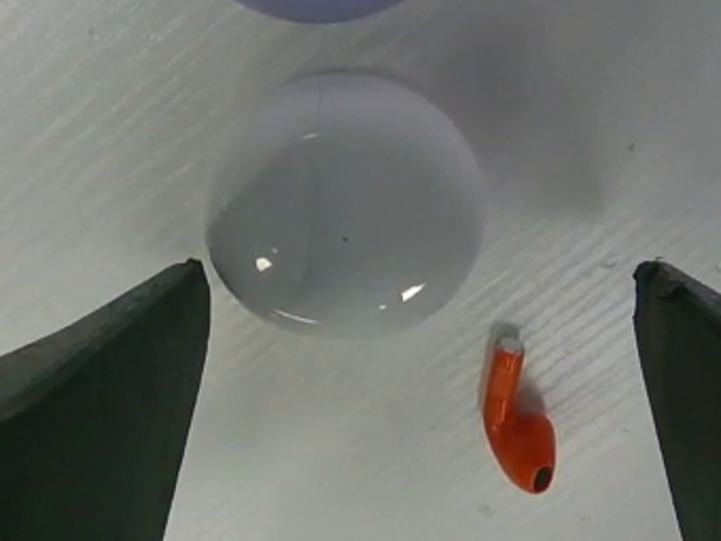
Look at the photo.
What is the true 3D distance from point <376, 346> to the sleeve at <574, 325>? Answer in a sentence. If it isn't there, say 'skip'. skip
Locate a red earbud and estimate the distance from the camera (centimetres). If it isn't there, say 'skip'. <516, 421>, 17.6 cm
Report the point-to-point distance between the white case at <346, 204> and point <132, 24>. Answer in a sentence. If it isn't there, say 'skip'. I get 4.8 cm.
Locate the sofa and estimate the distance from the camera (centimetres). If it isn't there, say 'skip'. skip
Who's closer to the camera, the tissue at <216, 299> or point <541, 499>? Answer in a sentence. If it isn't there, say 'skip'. skip
